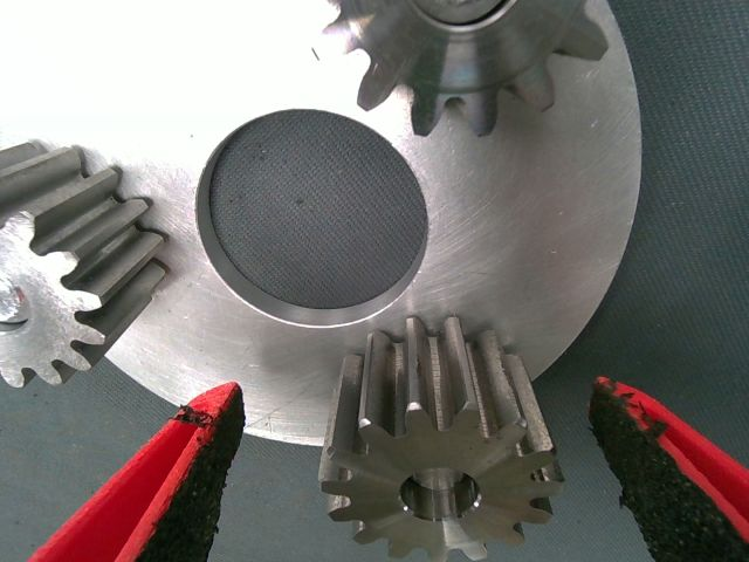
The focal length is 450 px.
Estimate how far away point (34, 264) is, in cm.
7.1
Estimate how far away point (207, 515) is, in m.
0.078
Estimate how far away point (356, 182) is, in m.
0.097
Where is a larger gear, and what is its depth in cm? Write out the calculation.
Location: (439, 450)
Endpoints: (321, 484), (537, 404)
Apparent size = sqrt((537 - 321)^2 + (484 - 404)^2) = 230 px
Physical size: about 4.6 cm
Distance = focal length * physical size / apparent size = 450 * 4.6 / 230 = 9.0 cm
